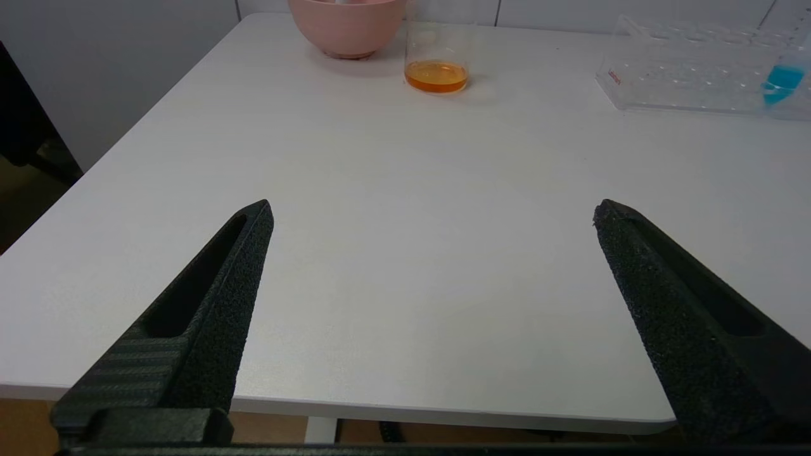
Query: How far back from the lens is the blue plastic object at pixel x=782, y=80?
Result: approx. 43.5 centimetres
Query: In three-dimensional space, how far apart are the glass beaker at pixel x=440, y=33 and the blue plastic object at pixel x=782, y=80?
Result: approx. 37.1 centimetres
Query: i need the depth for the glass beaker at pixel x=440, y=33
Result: approx. 43.2 centimetres
